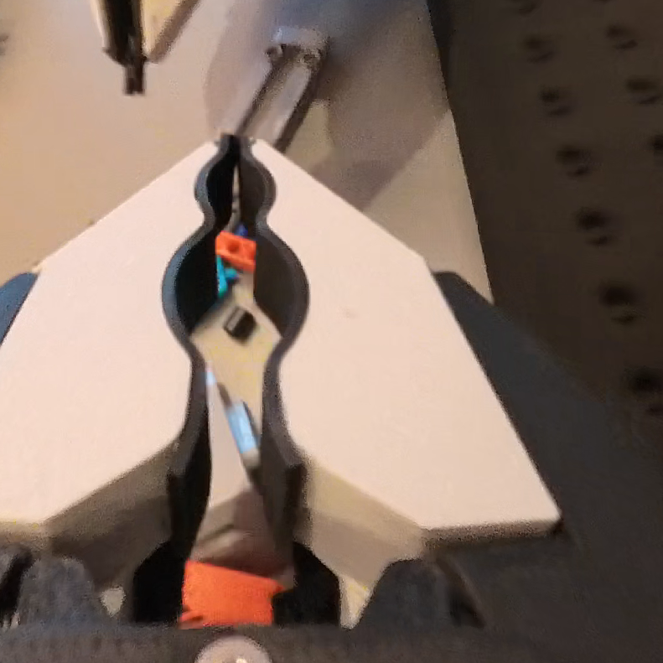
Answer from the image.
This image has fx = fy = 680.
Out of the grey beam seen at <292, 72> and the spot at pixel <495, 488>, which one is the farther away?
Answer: grey beam seen at <292, 72>
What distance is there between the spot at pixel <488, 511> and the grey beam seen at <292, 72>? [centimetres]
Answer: 20
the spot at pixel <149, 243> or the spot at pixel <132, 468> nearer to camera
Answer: spot at pixel <132, 468>
